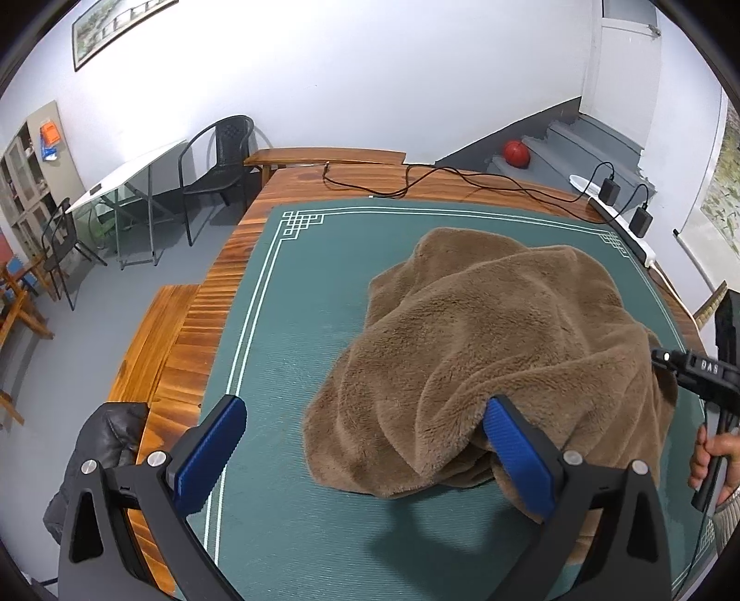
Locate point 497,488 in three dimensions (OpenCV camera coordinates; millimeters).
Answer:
(113, 147, 192)

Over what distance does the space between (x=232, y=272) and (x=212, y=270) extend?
40 millimetres

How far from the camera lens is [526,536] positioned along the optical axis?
6.27 inches

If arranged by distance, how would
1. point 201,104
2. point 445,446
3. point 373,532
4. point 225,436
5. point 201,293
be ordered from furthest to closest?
point 201,104, point 201,293, point 373,532, point 445,446, point 225,436

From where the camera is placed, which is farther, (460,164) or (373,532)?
(460,164)

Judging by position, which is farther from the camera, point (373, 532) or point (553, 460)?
point (373, 532)

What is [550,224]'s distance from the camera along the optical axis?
446mm

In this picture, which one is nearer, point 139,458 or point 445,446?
point 445,446

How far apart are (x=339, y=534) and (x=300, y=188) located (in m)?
0.572

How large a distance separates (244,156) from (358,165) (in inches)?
53.62

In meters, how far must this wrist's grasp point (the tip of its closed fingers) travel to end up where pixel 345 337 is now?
0.173

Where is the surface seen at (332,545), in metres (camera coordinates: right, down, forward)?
(-0.026, 0.182, 0.171)

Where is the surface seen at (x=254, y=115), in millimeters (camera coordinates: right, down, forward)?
(-713, -1287, 1392)

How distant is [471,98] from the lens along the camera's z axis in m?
1.279

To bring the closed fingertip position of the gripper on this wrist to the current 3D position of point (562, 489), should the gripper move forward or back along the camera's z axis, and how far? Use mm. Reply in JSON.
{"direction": "back", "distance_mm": 76}

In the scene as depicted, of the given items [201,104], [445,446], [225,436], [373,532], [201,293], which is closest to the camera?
[225,436]

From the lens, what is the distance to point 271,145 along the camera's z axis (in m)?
1.573

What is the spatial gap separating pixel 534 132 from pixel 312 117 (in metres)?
1.486

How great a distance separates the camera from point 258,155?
1.535 metres

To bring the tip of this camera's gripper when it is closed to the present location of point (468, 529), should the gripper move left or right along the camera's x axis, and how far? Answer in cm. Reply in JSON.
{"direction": "right", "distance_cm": 8.3}

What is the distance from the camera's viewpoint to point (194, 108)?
1.286 metres

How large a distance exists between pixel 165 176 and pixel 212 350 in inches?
84.46

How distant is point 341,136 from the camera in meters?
1.537

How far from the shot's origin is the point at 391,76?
1.217 metres

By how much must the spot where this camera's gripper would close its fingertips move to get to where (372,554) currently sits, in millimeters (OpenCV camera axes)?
(6, 151, 34)

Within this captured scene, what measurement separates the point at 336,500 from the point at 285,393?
0.372 ft

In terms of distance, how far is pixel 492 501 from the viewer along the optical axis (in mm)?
184
